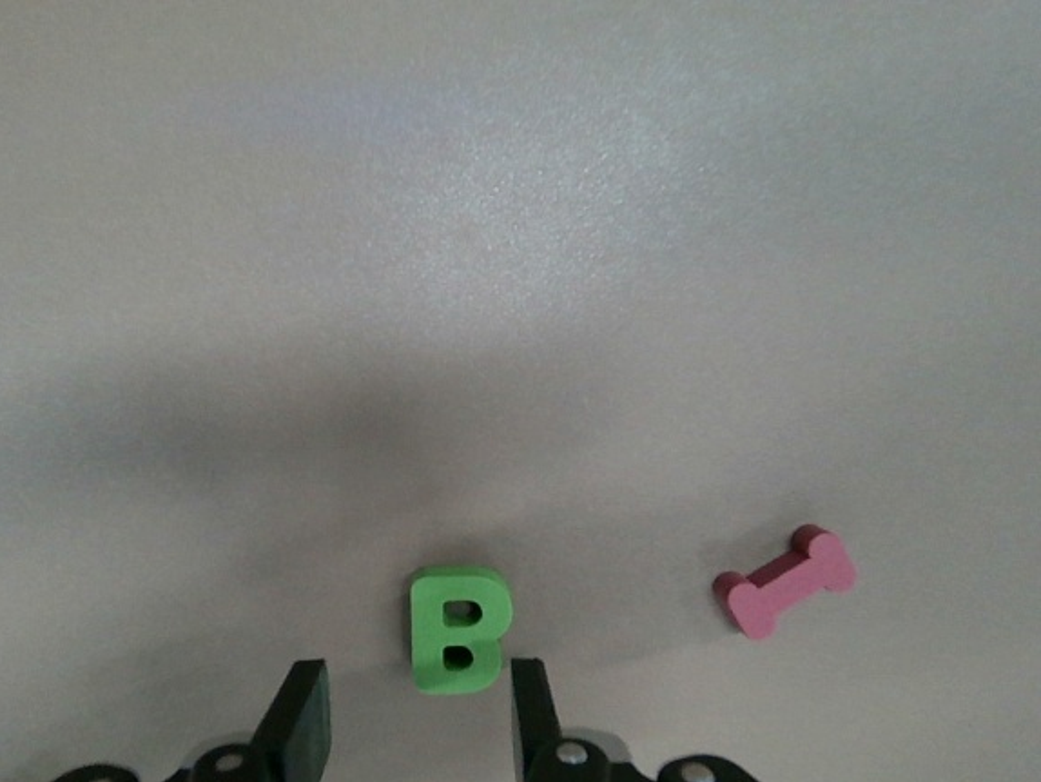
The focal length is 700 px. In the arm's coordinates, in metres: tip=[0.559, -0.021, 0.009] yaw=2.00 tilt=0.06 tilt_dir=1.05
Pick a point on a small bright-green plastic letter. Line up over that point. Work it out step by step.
Small bright-green plastic letter: pixel (463, 606)
Going straight down, the gripper lands at: (418, 677)
Offset right in the image ≈ 0.012 m
Offset up in the image ≈ 0.016 m
Image right, in the arm's axes = (cos(yaw), sin(yaw)) = (cos(2.00), sin(2.00)) = (-0.416, 0.909)
Image up, in the arm's axes = (-sin(yaw), cos(yaw)) = (-0.909, -0.416)
Move = offset right × image right + offset up × image up = 0.012 × (-0.416, 0.909) + 0.016 × (-0.909, -0.416) = (-0.020, 0.004) m
Goal = tip + move = (0.559, -0.021) + (-0.020, 0.004) = (0.539, -0.017) m
Length of the move = √((-0.020)² + 0.004²) = 0.02040 m
Lined up already (within 0.02 m)? 0.02040 ≥ 0.02, so no
